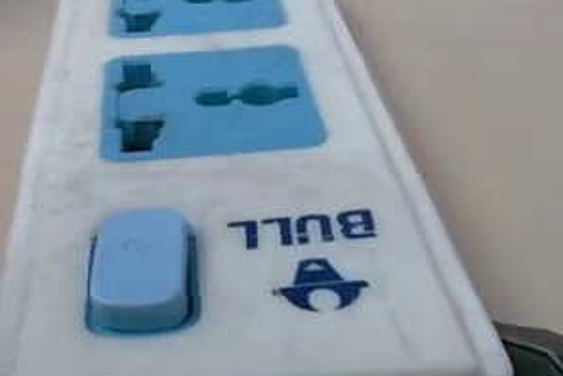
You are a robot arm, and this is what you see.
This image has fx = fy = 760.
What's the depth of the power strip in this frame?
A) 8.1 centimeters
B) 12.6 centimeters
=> A
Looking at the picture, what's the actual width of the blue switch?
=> 1.1 centimeters.
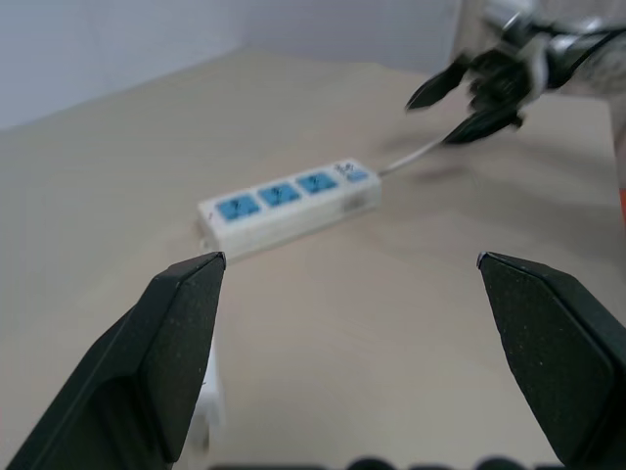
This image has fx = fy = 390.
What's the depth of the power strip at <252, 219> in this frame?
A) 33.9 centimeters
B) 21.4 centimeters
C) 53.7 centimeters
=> A
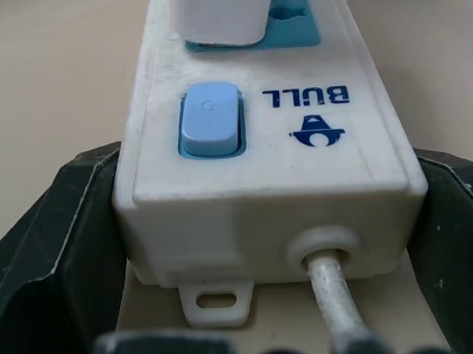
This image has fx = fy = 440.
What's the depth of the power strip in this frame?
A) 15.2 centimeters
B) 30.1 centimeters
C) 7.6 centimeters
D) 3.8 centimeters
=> C
